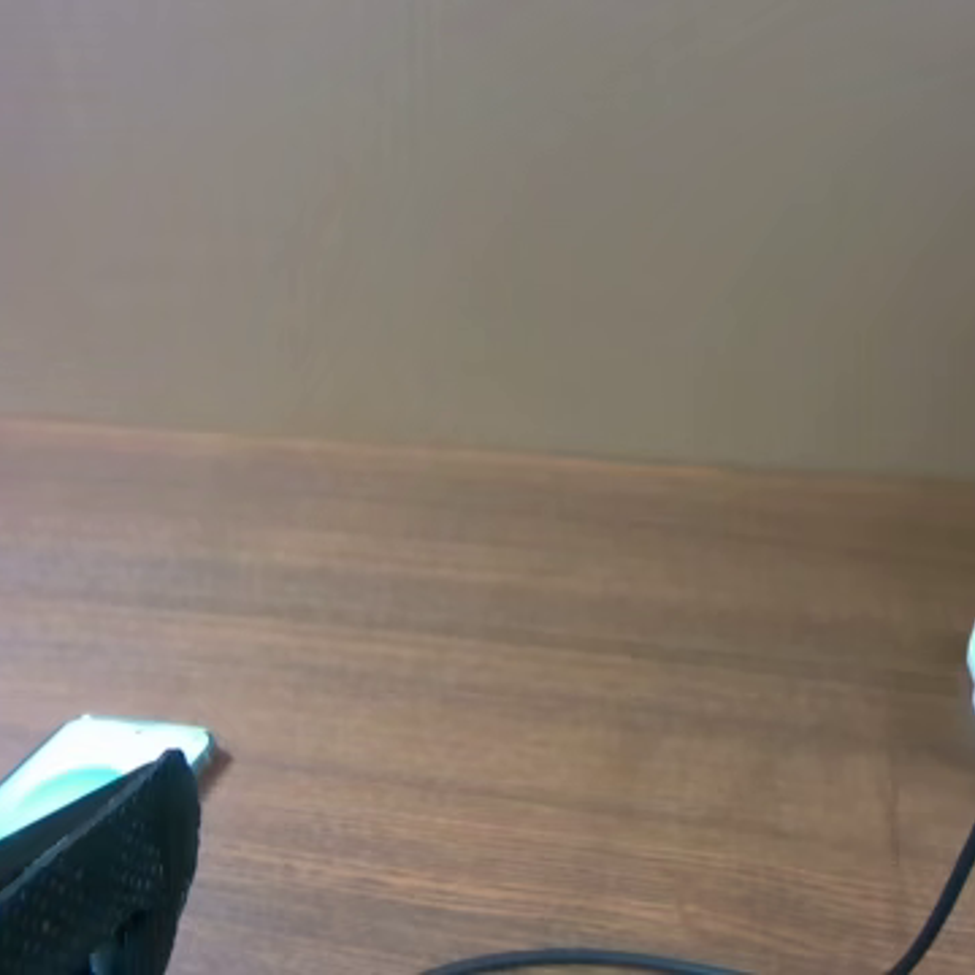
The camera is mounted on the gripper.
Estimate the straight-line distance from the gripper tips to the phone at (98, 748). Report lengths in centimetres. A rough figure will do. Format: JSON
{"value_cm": 34}
